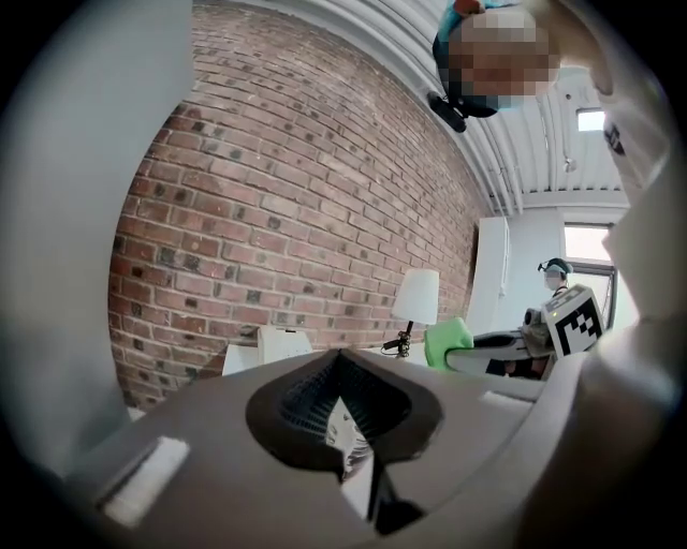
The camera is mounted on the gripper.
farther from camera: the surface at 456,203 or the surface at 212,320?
surface at 456,203
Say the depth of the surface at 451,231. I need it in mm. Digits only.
1081
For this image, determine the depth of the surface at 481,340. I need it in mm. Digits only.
180
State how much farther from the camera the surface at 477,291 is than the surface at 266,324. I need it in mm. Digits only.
766
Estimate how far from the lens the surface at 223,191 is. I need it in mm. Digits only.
381
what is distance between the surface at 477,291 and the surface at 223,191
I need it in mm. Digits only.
1874
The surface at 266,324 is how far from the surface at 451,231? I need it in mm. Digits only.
1327
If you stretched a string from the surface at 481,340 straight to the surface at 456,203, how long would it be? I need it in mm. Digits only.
1388
